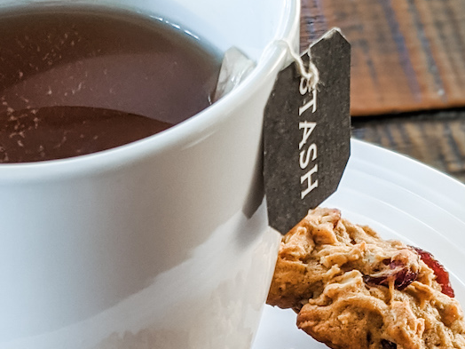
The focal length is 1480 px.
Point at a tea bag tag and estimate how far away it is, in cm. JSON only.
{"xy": [307, 131], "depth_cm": 26.4}
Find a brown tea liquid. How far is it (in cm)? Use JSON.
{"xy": [30, 86], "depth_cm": 28.7}
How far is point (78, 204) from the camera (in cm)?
23.7
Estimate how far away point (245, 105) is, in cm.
24.3
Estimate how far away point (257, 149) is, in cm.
25.4
